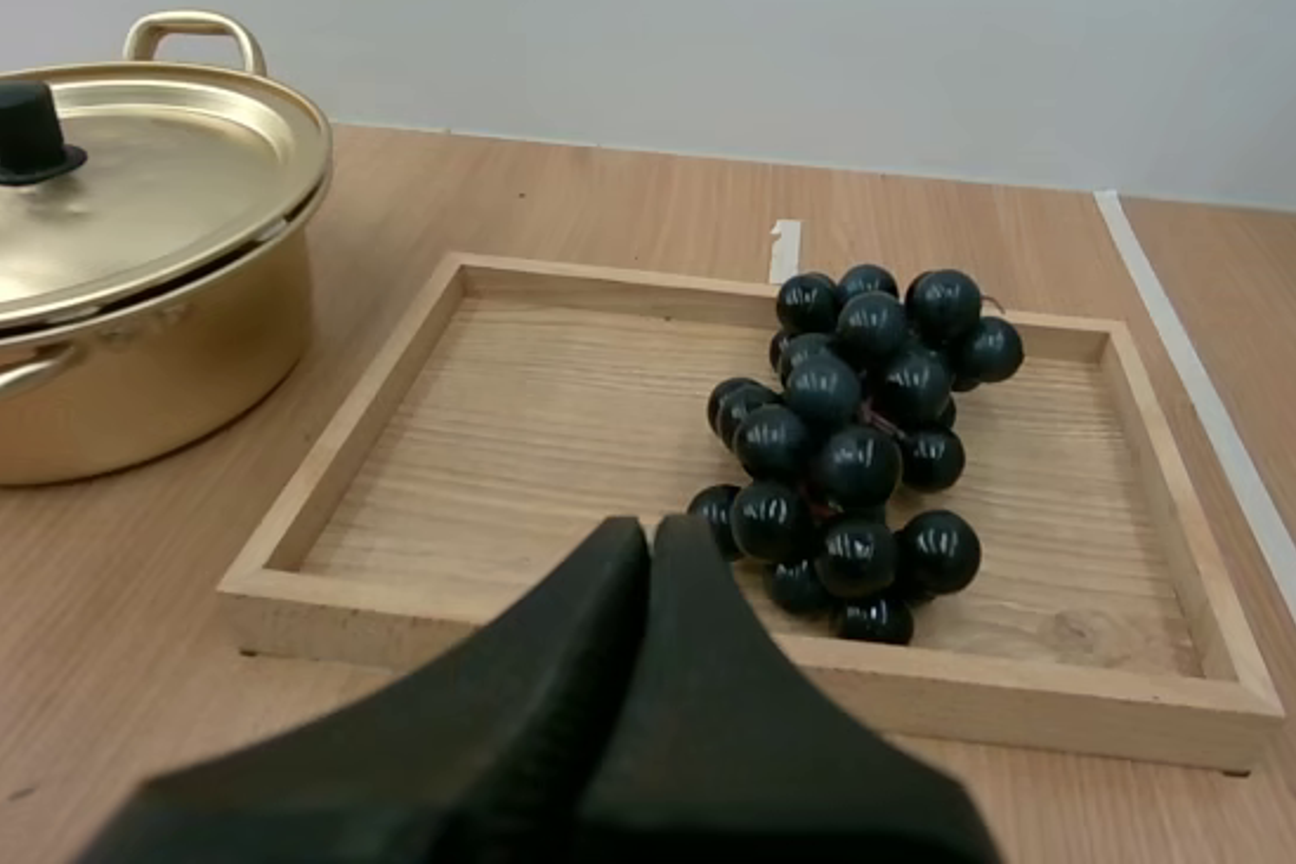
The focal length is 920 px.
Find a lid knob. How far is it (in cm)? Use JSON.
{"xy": [36, 154], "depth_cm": 27.4}
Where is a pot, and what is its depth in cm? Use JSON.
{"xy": [164, 185], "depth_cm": 28.5}
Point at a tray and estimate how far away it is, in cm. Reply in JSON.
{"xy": [529, 404], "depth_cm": 30.9}
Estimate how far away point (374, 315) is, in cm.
35.7
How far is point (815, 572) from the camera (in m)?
0.230
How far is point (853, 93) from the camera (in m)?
0.459
